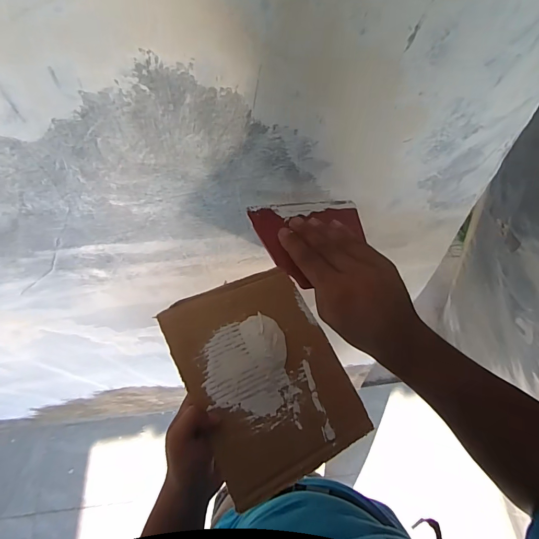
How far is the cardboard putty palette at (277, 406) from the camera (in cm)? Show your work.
Opposite edges: (218, 287), (305, 476)
Actual size ≈ 25.0 cm
Apparent size = √((305 − 218)² + (476 − 287)²) = 208 px
Focal length ≈ 370 px
Distance = focal length × actual size ÷ apparent size = 370 × 25.0 ÷ 208 = 44.5 cm
